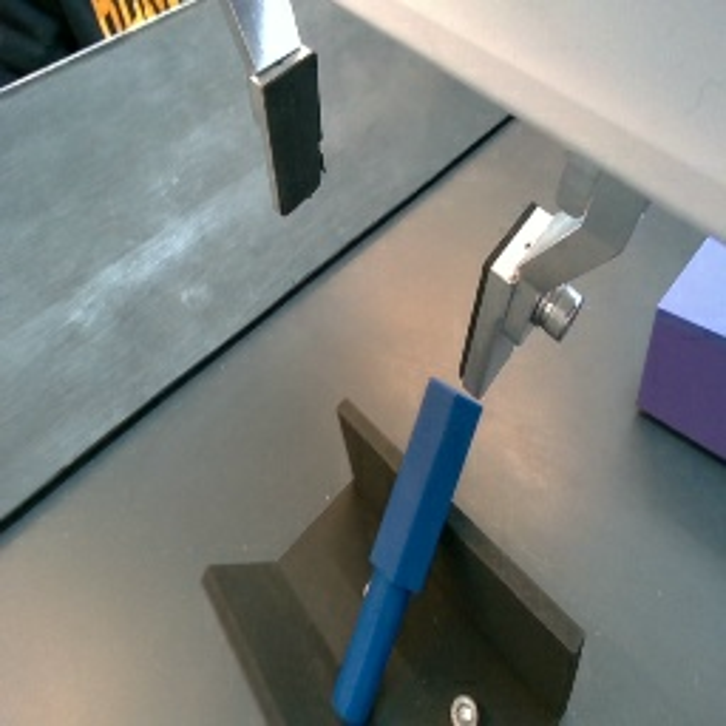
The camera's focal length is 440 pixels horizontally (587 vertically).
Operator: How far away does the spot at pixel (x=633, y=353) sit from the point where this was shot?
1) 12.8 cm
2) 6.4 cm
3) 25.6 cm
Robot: 3
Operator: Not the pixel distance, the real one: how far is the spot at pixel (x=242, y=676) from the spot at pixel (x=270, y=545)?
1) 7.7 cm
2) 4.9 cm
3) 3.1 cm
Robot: 2
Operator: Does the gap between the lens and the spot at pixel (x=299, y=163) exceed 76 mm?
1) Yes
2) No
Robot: 1
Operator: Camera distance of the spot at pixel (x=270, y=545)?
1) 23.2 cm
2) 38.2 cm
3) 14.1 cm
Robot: 1
